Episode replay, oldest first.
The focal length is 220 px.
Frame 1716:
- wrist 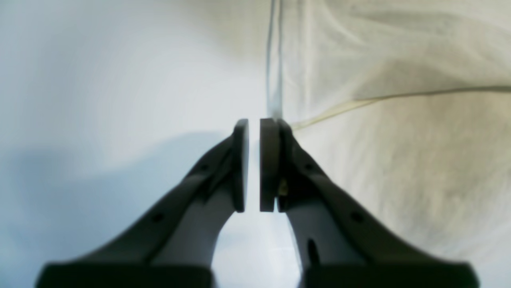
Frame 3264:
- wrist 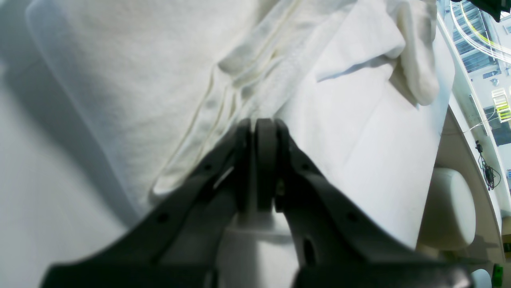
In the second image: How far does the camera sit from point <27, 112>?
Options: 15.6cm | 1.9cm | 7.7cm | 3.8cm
7.7cm
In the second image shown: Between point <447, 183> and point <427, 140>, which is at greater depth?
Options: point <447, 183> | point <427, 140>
point <447, 183>
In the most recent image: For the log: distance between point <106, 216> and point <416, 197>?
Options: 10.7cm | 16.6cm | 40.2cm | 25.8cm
25.8cm
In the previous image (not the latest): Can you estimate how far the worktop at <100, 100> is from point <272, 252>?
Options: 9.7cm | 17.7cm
17.7cm
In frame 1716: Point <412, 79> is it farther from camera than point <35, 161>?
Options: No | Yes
No
